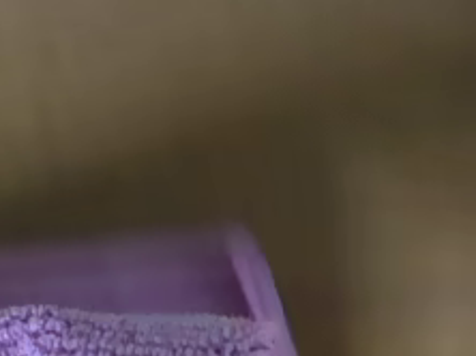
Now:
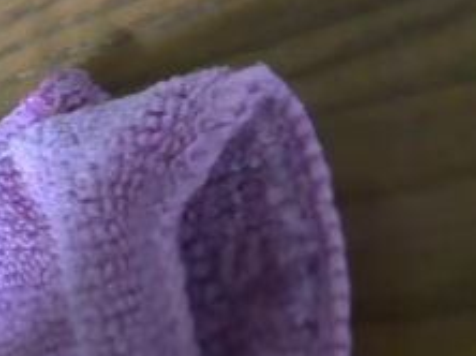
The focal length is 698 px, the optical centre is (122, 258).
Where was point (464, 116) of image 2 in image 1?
[228, 197]
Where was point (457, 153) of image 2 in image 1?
[225, 211]
